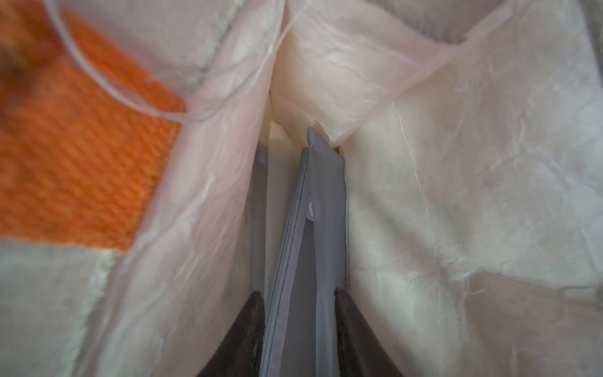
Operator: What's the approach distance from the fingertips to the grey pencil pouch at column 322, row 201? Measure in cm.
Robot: It's 10.7 centimetres.
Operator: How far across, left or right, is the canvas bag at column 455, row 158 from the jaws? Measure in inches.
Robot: I'd say 4.4 inches to the right.
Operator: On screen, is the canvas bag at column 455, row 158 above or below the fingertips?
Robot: The canvas bag at column 455, row 158 appears above the fingertips in the photo.
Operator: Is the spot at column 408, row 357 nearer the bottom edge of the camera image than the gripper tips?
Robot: Yes.
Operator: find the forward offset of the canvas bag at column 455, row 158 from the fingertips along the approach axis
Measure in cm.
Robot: Roughly 8.0 centimetres.
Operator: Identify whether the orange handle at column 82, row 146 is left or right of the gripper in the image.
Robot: That's left.
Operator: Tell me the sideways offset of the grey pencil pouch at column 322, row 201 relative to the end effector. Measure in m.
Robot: It's 0.022 metres to the right.
